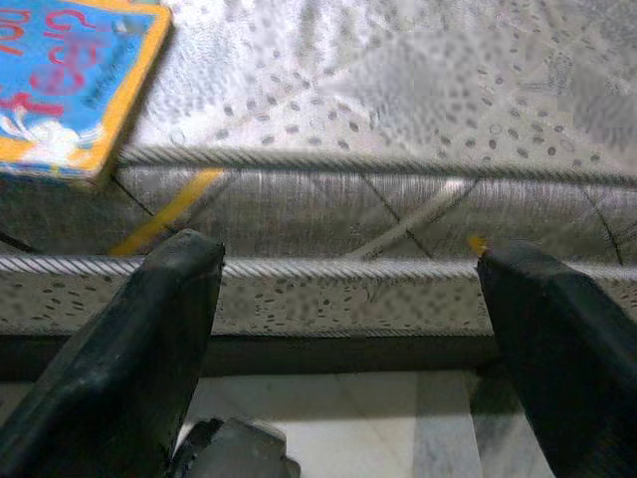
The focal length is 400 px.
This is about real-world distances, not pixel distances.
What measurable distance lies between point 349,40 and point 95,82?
18.4cm

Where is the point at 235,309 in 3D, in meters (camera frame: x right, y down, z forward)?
(-0.065, 0.058, 0.324)

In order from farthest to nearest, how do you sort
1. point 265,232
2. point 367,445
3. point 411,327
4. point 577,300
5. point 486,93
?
point 367,445
point 411,327
point 486,93
point 265,232
point 577,300

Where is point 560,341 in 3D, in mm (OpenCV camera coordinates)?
(41, 18, 69)

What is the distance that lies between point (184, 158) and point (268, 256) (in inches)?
3.11

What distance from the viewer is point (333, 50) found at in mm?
305

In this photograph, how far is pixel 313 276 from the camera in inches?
10.78

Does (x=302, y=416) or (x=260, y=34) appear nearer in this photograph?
(x=260, y=34)

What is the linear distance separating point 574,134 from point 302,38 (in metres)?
0.21

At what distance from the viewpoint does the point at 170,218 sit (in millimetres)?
237

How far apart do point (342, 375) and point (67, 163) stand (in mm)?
488

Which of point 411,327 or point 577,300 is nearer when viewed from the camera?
point 577,300

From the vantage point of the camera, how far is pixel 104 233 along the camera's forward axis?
23.9 cm

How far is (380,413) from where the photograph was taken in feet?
1.89

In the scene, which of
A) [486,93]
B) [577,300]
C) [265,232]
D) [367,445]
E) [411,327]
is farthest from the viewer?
[367,445]

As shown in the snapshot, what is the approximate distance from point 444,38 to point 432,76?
56 millimetres

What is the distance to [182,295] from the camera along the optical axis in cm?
7.1

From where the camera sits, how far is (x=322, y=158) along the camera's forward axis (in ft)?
0.79

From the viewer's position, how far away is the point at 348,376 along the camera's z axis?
1.954 ft

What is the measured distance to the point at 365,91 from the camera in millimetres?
283

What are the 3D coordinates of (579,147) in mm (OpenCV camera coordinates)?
(181, -61, 279)

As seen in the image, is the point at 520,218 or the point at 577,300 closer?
the point at 577,300

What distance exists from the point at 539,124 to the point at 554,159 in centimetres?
3.3
